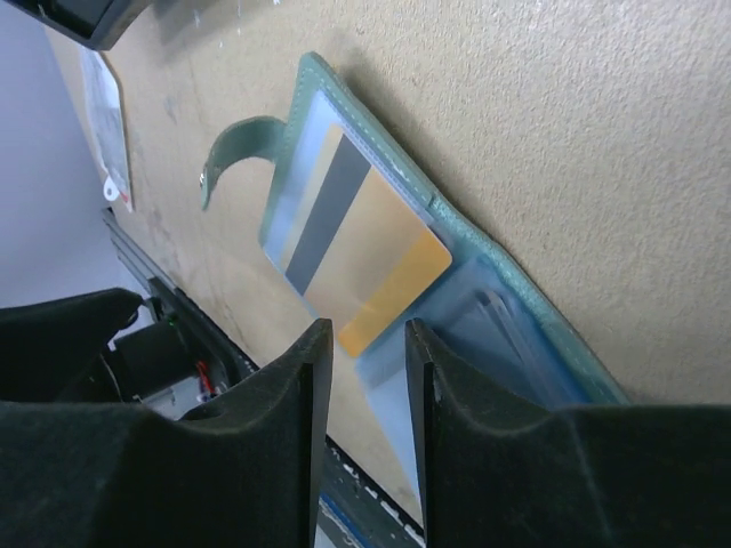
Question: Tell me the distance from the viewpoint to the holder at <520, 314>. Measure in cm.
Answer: I'd estimate 11.4 cm.

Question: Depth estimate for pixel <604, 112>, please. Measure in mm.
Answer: Close to 86 mm.

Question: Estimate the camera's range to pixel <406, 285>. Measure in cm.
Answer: I'd estimate 14.1 cm.

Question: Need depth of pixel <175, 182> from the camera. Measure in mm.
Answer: Looks like 319 mm.

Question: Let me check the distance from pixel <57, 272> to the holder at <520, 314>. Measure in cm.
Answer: Just about 68.0 cm.

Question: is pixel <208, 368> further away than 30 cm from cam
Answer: Yes.

